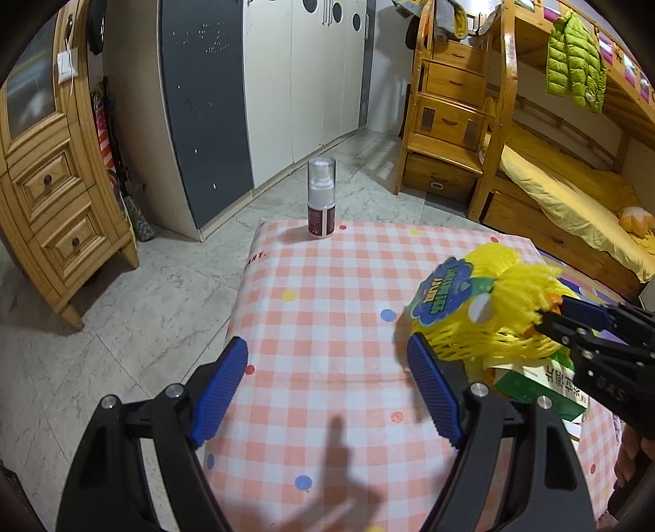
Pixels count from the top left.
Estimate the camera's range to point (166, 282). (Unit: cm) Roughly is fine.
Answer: ~81 cm
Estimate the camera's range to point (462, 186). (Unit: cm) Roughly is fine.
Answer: ~119 cm
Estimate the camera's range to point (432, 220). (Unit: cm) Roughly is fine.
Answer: ~114 cm
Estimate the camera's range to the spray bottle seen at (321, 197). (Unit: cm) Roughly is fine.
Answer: ~28 cm
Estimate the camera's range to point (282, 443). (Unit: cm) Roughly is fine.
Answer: ~15 cm
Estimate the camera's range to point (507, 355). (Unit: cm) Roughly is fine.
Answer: ~14 cm
